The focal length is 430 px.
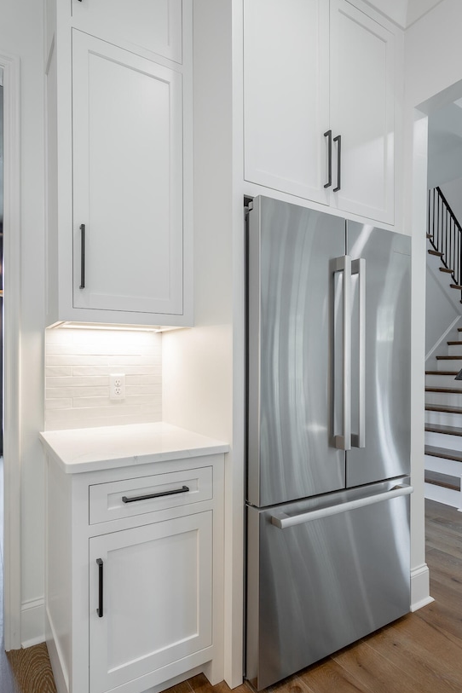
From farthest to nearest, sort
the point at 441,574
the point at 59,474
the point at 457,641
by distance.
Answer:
the point at 441,574 > the point at 457,641 > the point at 59,474

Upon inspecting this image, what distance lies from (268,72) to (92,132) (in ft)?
2.32

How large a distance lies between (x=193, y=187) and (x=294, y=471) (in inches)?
48.8

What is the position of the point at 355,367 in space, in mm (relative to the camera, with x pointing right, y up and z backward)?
(509, -90, -1761)

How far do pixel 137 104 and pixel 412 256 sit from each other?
4.56 feet

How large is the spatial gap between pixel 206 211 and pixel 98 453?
3.34 feet

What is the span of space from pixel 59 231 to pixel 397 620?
7.33ft

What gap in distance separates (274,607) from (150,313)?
120 centimetres

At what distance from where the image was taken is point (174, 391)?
2025mm

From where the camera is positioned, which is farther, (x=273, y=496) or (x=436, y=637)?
(x=436, y=637)

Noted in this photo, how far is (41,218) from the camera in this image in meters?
1.87

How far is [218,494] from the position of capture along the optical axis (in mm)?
1564

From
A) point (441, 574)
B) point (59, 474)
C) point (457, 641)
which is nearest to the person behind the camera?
point (59, 474)

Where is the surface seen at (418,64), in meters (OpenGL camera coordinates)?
(0.90, 1.35, -2.13)

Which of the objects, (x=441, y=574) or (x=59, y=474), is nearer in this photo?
(x=59, y=474)

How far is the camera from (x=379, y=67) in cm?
208

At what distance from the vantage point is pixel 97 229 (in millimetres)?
1617

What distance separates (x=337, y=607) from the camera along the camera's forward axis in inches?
66.2

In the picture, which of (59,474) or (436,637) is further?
(436,637)

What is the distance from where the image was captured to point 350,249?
1.75 m

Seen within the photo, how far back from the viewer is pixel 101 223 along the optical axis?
1.63 meters

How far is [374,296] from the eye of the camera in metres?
1.85

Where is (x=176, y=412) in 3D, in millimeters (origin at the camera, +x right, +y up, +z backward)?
(-255, -314, -1994)
